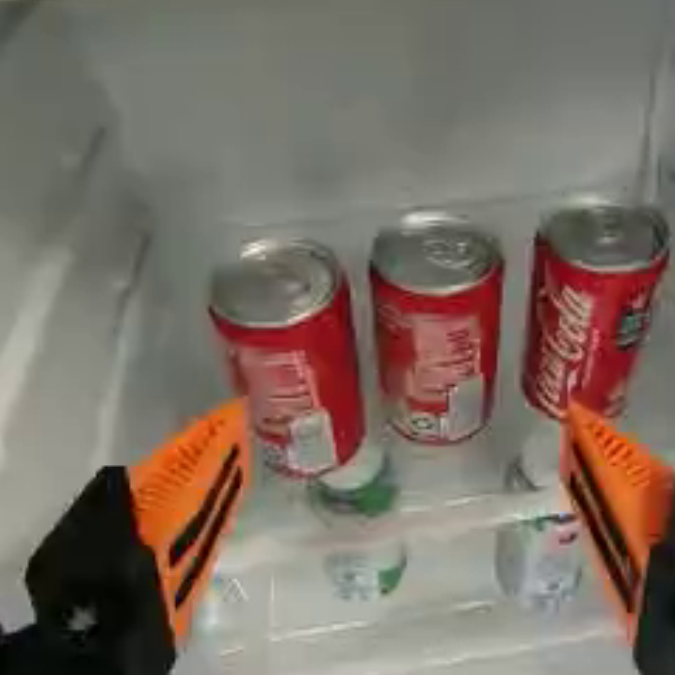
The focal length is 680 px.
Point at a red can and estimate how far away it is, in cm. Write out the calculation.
Location: (281, 300)
Edges: (231, 375), (355, 336)
Size in pixels = √((355 − 231)² + (375 − 336)²) = 130 px
Actual size ≈ 5.3 cm
Distance = focal length × actual size ÷ size in pixels = 680 × 5.3 ÷ 130 = 27.7 cm
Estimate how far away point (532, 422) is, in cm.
37.0
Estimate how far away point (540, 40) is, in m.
0.441
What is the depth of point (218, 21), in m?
0.409
